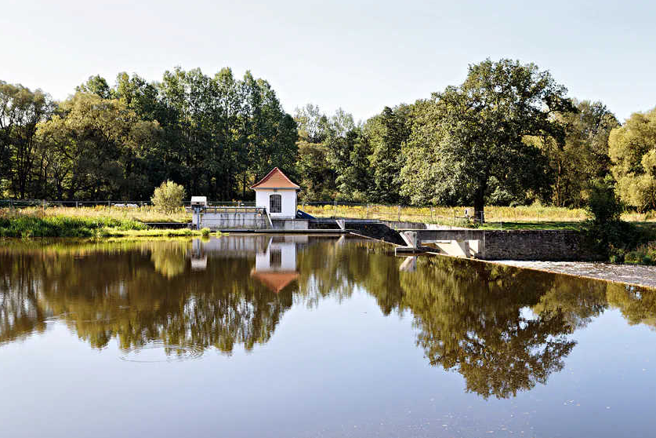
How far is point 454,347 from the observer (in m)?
9.39

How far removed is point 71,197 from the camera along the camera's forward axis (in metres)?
49.9

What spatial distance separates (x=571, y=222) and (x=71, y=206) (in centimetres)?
3750

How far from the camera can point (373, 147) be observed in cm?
5903

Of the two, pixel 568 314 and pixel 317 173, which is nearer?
pixel 568 314

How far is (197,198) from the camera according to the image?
35.7 metres

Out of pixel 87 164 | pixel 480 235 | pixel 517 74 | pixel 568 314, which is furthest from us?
pixel 87 164

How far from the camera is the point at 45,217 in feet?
103

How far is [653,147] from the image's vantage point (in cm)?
3654

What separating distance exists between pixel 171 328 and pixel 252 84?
166 ft

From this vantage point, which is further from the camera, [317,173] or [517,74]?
[317,173]

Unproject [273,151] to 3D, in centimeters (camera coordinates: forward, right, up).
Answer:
(5630, -617, 766)

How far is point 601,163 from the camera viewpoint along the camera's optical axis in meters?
48.6

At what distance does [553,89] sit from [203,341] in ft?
91.5

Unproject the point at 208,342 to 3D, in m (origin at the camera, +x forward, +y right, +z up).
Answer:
(9.38, -2.26, -2.35)

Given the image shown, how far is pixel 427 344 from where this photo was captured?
9653 millimetres

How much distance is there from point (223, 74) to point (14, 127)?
861 inches

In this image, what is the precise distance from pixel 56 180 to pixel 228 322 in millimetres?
47748

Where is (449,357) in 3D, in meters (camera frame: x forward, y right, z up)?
(8.84, 2.20, -2.50)

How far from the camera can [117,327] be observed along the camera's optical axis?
400 inches

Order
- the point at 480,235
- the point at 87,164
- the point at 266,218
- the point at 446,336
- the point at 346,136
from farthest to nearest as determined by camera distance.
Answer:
the point at 346,136 → the point at 87,164 → the point at 266,218 → the point at 480,235 → the point at 446,336

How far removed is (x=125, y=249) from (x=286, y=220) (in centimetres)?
1382

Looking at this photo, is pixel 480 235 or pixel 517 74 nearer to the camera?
pixel 480 235
